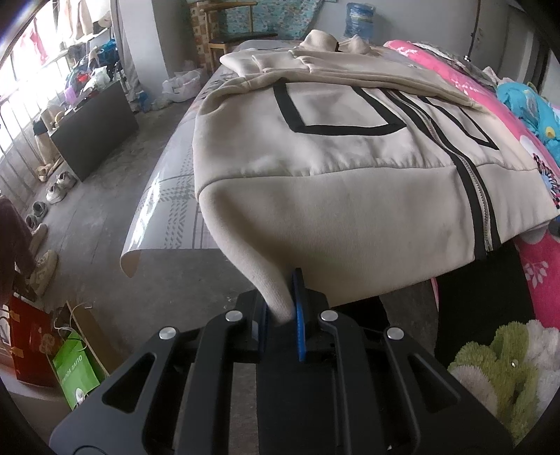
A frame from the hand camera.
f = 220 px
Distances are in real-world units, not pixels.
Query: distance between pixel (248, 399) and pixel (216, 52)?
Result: 79.4 inches.
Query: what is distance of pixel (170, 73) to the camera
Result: 47.1 inches.
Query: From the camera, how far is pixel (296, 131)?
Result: 6.6 inches.
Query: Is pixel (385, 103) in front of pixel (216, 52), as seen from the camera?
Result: Yes.
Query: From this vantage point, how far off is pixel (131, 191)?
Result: 32.4 inches.
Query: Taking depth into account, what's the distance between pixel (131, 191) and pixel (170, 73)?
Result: 42.8 inches.
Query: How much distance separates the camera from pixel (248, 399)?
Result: 17.4 inches.
